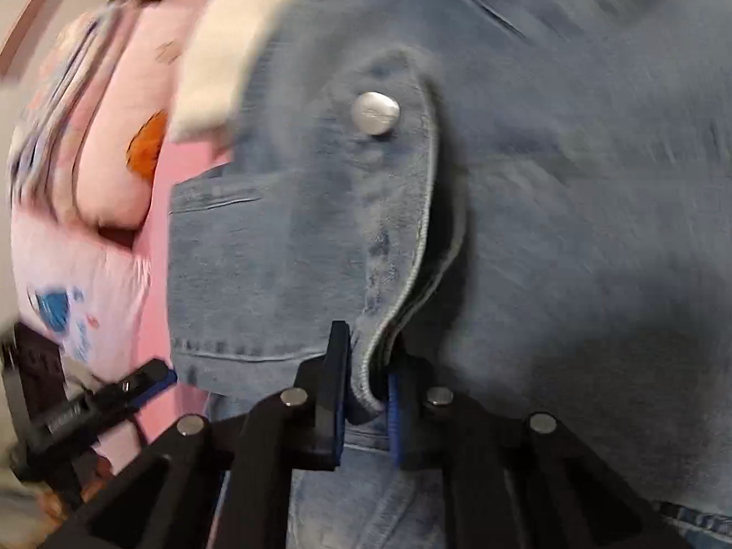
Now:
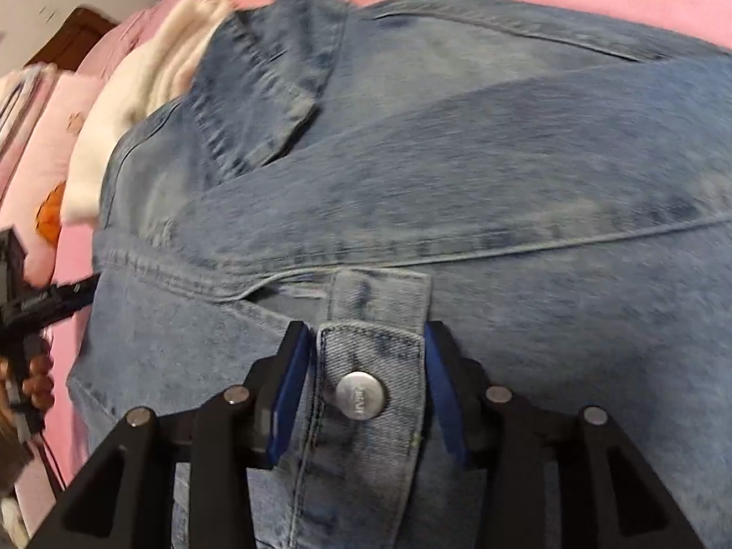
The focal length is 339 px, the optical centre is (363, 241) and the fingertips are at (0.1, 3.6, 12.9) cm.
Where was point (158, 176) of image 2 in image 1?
[356, 45]
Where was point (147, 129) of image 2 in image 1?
out of view
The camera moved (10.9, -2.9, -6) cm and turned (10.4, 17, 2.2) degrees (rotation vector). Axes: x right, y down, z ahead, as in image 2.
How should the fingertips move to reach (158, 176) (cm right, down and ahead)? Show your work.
Same point in image 1: (356, 45)
Lens distortion: too large to triangulate
Depth: about 23.4 cm
Right of the camera: about -16.5 cm
Down from the camera: about -5.2 cm
Offset = (right, down, depth) - fingertips = (-16.5, -5.2, 23.4) - (0.1, 3.6, 12.9) = (-16.6, -8.8, 10.5) cm
Between the fingers? no
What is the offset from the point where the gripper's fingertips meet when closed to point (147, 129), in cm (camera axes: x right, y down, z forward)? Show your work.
Same point in image 1: out of view, so can't triangulate
Depth: about 23.8 cm
Right of the camera: about -18.7 cm
Down from the camera: about -9.7 cm
Offset = (right, down, depth) - fingertips = (-18.7, -9.7, 23.8) - (0.1, 3.6, 12.9) = (-18.8, -13.3, 10.9) cm
Between the fingers? no
